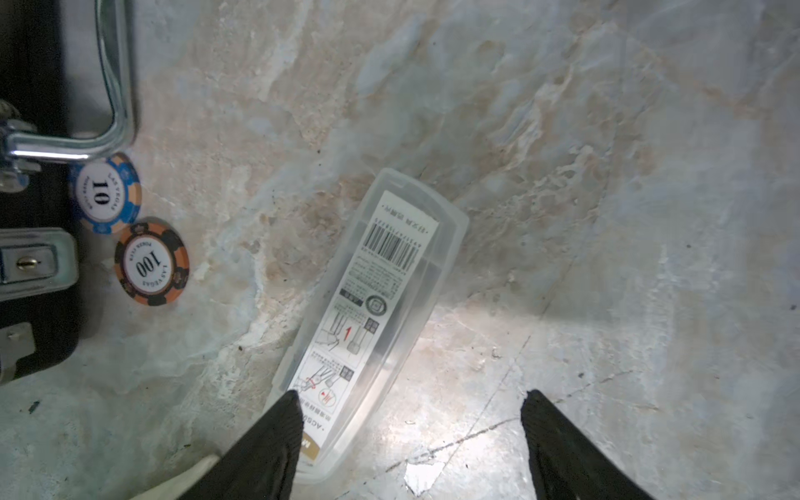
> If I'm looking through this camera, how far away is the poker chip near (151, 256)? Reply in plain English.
About 14.3 cm from the camera.
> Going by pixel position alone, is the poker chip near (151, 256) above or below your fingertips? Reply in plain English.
In the picture, the poker chip near (151, 256) is above the fingertips.
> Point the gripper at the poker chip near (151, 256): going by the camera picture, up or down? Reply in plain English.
Head up to aim at the poker chip near (151, 256).
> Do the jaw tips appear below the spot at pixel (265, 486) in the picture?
Nope.
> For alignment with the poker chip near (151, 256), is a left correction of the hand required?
yep
